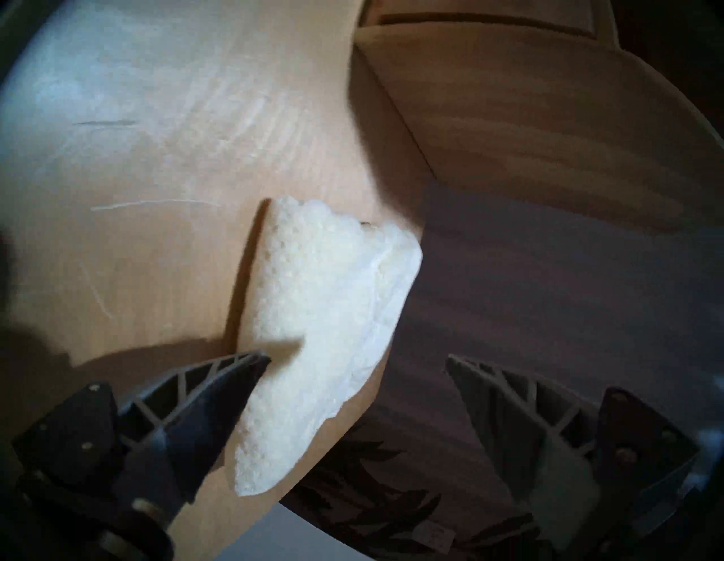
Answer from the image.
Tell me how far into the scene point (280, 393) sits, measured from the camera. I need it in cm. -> I'd say 14.7 centimetres.
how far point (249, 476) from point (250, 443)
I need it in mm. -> They're about 25 millimetres apart.
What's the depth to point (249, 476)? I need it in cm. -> It's about 14.4 centimetres away.
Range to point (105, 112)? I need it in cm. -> 7.0 centimetres, roughly.
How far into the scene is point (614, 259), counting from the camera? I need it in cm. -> It's about 80.0 centimetres away.
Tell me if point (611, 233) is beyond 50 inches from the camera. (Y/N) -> N
